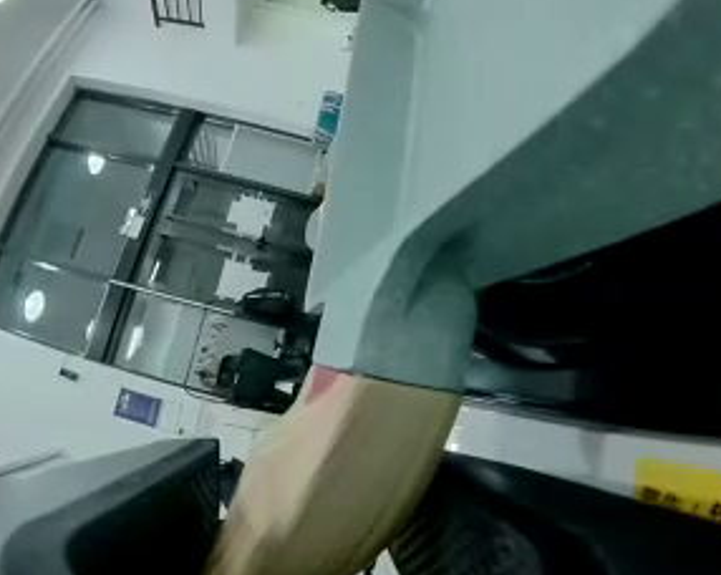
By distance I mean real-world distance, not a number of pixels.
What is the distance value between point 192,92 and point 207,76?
293mm

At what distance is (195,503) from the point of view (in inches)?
3.04

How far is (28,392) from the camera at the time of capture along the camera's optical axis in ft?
9.68

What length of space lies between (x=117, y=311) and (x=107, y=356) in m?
0.50

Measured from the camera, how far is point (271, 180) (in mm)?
4362

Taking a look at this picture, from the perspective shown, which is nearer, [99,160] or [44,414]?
[44,414]

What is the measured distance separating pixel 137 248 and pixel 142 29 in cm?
306.7

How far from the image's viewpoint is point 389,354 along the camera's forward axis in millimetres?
78

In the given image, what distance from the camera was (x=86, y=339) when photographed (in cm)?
345.1

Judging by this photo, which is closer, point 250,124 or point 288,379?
point 288,379

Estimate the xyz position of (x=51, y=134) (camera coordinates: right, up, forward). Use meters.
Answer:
(-3.896, 1.923, 3.693)

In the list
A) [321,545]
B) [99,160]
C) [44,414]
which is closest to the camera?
[321,545]

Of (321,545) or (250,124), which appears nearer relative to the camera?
(321,545)

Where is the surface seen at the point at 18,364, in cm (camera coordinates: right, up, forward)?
(-341.8, -85.3, 295.9)

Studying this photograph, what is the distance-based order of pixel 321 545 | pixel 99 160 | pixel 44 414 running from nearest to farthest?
pixel 321 545 < pixel 44 414 < pixel 99 160

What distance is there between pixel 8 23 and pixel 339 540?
18.698 feet

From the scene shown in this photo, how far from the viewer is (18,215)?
11.273 ft

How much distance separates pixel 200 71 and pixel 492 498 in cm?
519.5

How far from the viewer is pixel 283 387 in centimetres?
326.1

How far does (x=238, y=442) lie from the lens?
11.537ft

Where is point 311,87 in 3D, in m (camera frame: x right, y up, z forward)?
(-0.569, 2.492, 4.341)

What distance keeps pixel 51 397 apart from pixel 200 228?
2.43m

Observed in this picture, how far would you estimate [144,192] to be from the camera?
3941 mm
